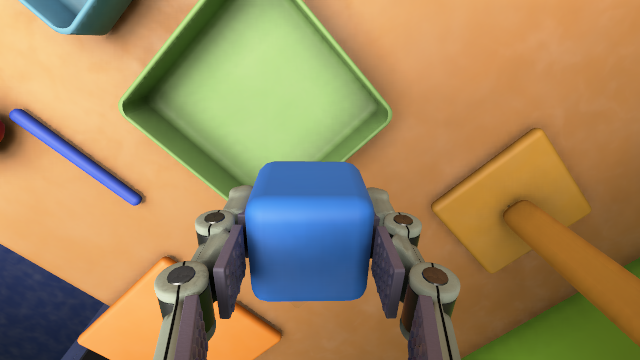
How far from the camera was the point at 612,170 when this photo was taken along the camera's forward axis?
0.35m

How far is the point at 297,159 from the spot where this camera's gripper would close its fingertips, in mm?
191

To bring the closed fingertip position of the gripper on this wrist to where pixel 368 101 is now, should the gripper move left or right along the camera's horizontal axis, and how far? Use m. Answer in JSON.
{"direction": "right", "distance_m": 0.053}

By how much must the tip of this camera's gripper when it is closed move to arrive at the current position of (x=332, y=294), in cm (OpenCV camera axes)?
(1.0, 2.6, -1.5)

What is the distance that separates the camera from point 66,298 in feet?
4.45

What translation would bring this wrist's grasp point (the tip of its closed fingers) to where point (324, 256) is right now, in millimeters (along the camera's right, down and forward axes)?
(6, 9, -23)

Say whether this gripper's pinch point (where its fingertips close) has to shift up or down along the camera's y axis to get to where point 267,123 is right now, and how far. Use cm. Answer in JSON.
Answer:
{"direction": "up", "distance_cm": 7.8}

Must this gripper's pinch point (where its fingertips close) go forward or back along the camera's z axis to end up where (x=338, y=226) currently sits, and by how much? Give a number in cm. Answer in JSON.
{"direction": "back", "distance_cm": 2.8}

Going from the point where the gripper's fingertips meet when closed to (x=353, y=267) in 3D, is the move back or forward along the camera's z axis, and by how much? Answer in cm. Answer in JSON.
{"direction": "back", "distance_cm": 2.0}

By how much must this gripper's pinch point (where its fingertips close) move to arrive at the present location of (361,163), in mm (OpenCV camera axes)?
(50, -39, 195)

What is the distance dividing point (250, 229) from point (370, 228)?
0.04 metres

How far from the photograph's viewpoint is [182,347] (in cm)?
7.0

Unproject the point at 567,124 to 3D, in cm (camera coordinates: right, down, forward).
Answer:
(26.4, -5.9, 32.4)

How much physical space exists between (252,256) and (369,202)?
0.162 ft

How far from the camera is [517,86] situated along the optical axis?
0.30 meters

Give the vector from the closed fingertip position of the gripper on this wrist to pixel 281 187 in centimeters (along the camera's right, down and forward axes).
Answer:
(-1.0, -1.8, -2.0)

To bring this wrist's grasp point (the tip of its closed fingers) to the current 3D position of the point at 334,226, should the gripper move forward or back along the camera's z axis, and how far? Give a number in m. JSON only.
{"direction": "back", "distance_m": 0.028}

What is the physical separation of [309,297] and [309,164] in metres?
0.06

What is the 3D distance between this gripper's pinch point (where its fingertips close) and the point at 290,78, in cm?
19.3

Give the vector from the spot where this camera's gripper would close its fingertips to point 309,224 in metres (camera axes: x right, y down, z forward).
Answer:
(0.001, -0.004, -0.029)
